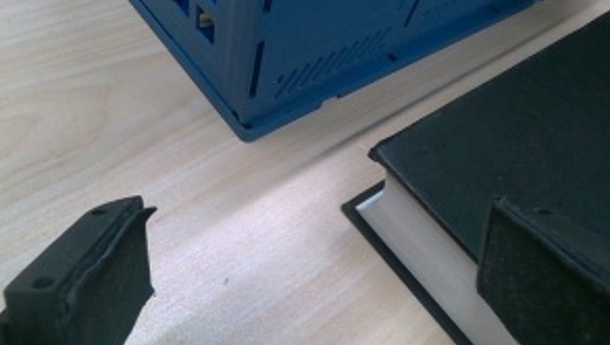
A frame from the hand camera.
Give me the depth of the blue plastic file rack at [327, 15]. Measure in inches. 6.1 in
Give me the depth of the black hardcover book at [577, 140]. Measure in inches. 6.4 in
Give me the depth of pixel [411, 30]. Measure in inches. 8.2 in
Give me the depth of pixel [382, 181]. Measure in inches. 7.1 in
